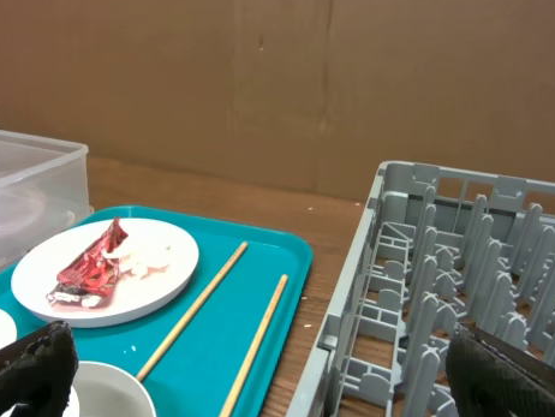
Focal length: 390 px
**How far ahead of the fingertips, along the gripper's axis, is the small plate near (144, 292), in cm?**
about 24.4 cm

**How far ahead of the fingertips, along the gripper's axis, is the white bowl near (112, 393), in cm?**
about 10.6 cm

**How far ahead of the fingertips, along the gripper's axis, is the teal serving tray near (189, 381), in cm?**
about 14.4 cm

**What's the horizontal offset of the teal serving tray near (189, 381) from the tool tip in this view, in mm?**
55 mm left

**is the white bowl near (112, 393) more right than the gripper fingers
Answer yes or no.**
no

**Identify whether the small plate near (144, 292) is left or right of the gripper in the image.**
left

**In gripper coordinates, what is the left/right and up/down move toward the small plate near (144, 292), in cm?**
11.7 cm left and 17.5 cm down

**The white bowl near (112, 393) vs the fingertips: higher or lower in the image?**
lower

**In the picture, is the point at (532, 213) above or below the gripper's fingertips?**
above

